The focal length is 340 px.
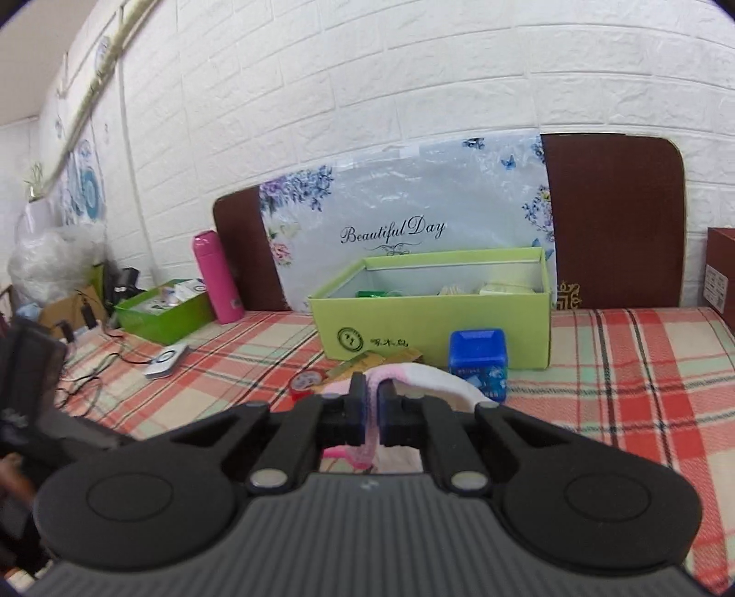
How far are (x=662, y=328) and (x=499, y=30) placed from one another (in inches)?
17.45

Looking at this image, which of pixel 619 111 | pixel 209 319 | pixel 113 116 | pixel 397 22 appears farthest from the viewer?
pixel 113 116

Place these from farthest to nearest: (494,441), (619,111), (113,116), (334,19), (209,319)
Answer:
(113,116), (209,319), (334,19), (619,111), (494,441)

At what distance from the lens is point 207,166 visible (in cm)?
64.6

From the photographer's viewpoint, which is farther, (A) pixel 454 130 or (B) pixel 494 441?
(A) pixel 454 130

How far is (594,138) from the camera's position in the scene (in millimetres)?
329

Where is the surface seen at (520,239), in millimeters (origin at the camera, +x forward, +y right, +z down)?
(423, 204, -79)

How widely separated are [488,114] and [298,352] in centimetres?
42.7

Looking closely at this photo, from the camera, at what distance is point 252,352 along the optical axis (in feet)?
1.633

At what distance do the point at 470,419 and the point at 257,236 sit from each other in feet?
2.004

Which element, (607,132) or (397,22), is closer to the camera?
(607,132)

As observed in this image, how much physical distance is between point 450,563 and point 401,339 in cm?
33.9

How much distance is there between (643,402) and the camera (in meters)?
0.229

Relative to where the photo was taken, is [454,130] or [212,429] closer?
[212,429]

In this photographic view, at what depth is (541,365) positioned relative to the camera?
31.5 cm

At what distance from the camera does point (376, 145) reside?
1.585 feet

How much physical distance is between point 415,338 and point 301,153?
38.0 cm

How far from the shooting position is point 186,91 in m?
0.594

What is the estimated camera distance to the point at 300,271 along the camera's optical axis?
1.986 feet

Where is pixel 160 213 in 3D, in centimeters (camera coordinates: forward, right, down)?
(78.2, -56.5, -23.2)

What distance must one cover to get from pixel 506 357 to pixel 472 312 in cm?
6.3

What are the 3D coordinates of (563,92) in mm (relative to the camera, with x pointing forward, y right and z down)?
(337, 258, -273)

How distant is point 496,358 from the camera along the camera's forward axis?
27.6 cm
